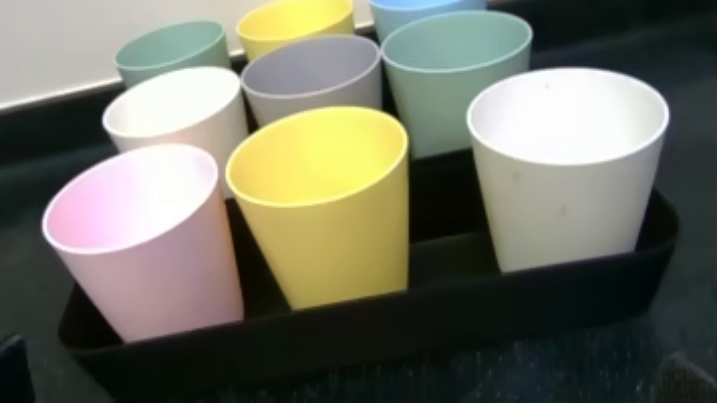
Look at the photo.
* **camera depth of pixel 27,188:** 47.8 centimetres.
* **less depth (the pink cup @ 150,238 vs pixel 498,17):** The pink cup @ 150,238.
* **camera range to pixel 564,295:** 27.8 centimetres.
